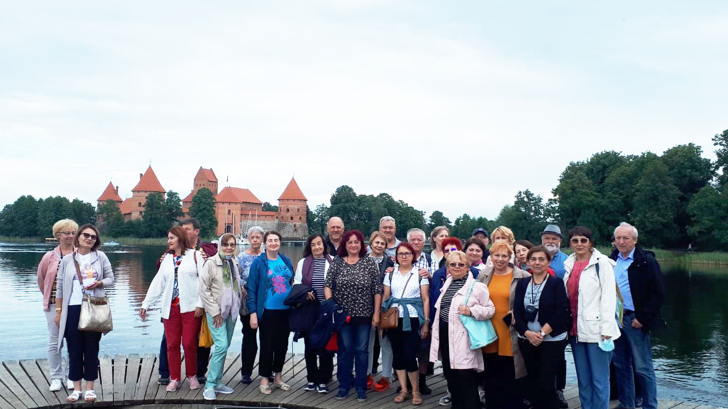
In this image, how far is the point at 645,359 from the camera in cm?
494

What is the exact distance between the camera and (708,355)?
13.0m

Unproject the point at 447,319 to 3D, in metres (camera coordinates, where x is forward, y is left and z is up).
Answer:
(4.87, -0.68, -0.94)

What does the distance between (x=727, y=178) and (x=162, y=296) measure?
5083cm

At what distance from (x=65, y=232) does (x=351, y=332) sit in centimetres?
278

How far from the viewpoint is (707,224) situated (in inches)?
1679

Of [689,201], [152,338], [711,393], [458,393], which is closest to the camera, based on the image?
[458,393]

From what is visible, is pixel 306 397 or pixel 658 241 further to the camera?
pixel 658 241

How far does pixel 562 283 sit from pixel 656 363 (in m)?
9.54

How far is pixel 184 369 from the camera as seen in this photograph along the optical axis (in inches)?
259

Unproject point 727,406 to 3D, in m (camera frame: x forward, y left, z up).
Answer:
(9.43, -5.71, -3.17)

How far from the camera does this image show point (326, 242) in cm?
590

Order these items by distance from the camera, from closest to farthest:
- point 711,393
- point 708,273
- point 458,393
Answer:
point 458,393 → point 711,393 → point 708,273

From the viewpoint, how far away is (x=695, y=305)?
779 inches

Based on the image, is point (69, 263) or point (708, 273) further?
point (708, 273)

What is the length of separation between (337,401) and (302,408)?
34cm

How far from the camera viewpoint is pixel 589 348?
4579 millimetres

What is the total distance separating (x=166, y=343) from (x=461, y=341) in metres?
3.05

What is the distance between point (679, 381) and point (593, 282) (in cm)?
800

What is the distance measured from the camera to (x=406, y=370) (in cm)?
560

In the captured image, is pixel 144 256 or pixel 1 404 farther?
pixel 144 256

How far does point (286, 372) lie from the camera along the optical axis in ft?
22.0

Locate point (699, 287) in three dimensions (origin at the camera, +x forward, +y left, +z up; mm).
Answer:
(25106, -13995, -3475)
